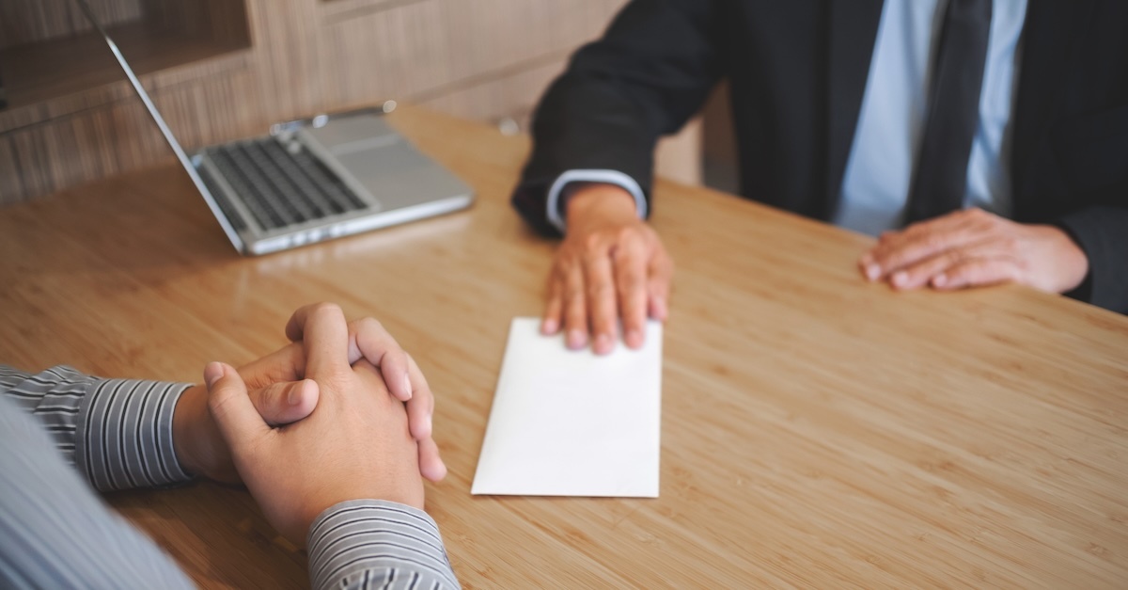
Query: How wide do my fingers need to spread to hold the shirt cuff at 129,436?
Result: 6.8 centimetres
Query: Can I get the width of the white envelope?
Result: 12.3 centimetres
Query: How far is the laptop keyboard from me, looking through this camera?
Result: 120.7 centimetres
